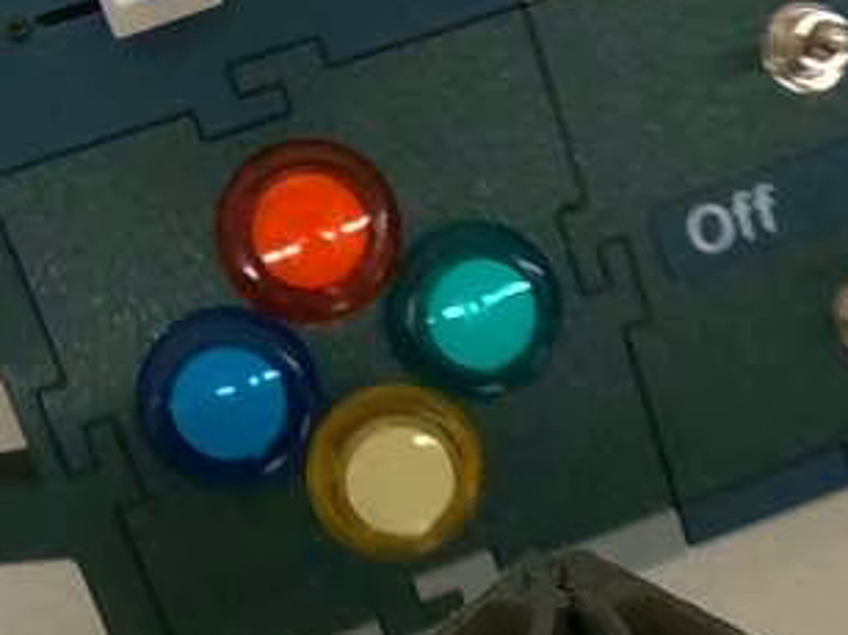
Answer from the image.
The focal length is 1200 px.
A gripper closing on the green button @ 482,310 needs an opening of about 21 millimeters.
